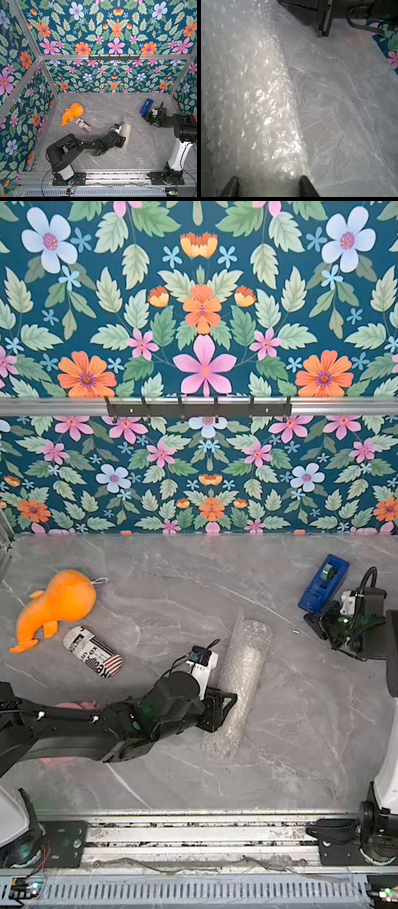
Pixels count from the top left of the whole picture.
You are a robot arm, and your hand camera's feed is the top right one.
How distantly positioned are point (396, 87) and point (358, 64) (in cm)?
15.2

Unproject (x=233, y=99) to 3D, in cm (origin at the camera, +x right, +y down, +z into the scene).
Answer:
(-4.4, 0.1, 8.9)

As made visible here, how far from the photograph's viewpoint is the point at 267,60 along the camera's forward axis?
0.112 m

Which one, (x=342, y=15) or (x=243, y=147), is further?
(x=342, y=15)

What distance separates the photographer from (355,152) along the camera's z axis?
23.6 centimetres

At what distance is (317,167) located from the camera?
18.1 centimetres

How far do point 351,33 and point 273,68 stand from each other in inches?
14.12

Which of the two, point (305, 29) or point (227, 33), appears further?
point (305, 29)

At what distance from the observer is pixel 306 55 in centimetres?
25.7

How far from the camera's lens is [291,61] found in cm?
22.9

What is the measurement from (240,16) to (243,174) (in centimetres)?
11.5

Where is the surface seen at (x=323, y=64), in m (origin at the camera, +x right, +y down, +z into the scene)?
(0.040, -0.058, 0.277)

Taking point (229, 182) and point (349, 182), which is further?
point (349, 182)

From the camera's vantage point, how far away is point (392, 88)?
1.387ft

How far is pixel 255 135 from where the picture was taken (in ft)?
0.281

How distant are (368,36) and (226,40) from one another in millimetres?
464

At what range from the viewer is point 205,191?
103mm

